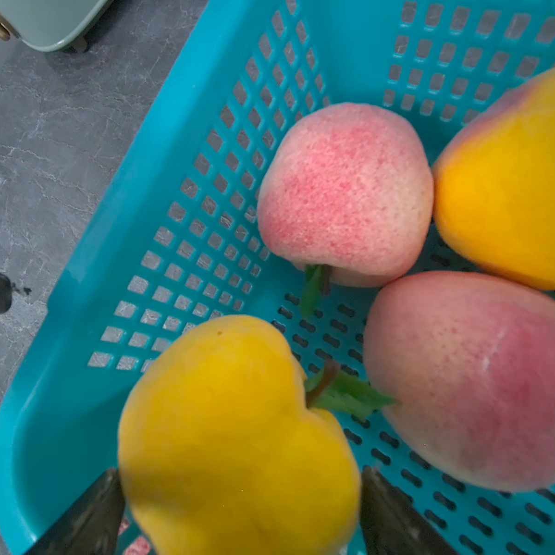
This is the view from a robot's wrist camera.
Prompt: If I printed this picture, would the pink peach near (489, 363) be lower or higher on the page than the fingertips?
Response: higher

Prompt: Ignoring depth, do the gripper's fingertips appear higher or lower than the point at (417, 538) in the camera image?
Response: higher

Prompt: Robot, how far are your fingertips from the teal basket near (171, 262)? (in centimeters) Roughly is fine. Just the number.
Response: 8

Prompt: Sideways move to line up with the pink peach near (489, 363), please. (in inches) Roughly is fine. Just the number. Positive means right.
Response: 3

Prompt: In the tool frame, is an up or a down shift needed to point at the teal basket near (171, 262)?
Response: up

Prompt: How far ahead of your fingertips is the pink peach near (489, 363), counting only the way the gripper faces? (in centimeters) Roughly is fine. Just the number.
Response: 1

